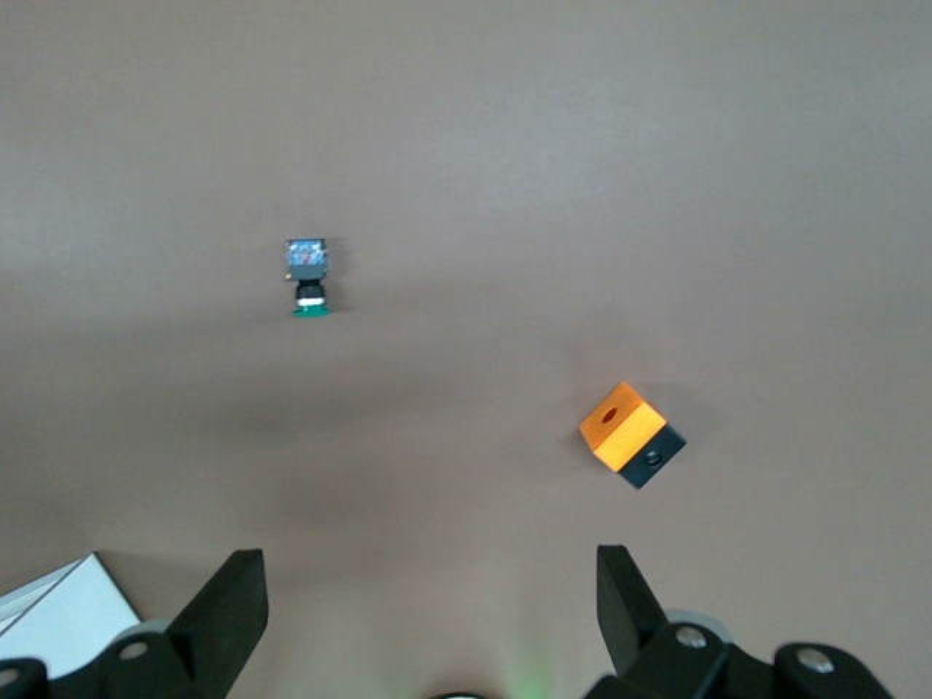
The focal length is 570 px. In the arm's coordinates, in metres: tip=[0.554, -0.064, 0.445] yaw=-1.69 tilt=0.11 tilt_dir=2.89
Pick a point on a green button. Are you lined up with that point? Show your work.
Green button: pixel (307, 275)
Spot straight below the gripper: (460, 316)
Offset right in the image ≈ -0.151 m
Offset up in the image ≈ 0.047 m
Image right, in the arm's axes = (cos(yaw), sin(yaw)) = (cos(-1.69), sin(-1.69)) = (-0.119, -0.993)
Image up, in the arm's axes = (-sin(yaw), cos(yaw)) = (0.993, -0.119)
Move = offset right × image right + offset up × image up = -0.151 × (-0.119, -0.993) + 0.047 × (0.993, -0.119) = (0.065, 0.144) m
Target = tip + move = (0.554, -0.064) + (0.065, 0.144) = (0.619, 0.080) m
Distance to move = √(0.065² + 0.144²) = 0.158 m
Lined up (within 0.02 m)? 0.158 ≥ 0.02, so no
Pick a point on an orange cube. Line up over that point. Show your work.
Orange cube: pixel (629, 434)
Spot straight below the gripper: (460, 316)
Offset right in the image ≈ 0.166 m
Offset up in the image ≈ -0.109 m
Image right, in the arm's axes = (cos(yaw), sin(yaw)) = (cos(-1.69), sin(-1.69)) = (-0.119, -0.993)
Image up, in the arm's axes = (-sin(yaw), cos(yaw)) = (0.993, -0.119)
Move = offset right × image right + offset up × image up = 0.166 × (-0.119, -0.993) + (-0.109) × (0.993, -0.119) = (-0.128, -0.152) m
Target = tip + move = (0.554, -0.064) + (-0.128, -0.152) = (0.426, -0.216) m
Distance to move = √((-0.128)² + (-0.152)²) = 0.199 m
Lined up already (within 0.02 m)? 0.199 ≥ 0.02, so no
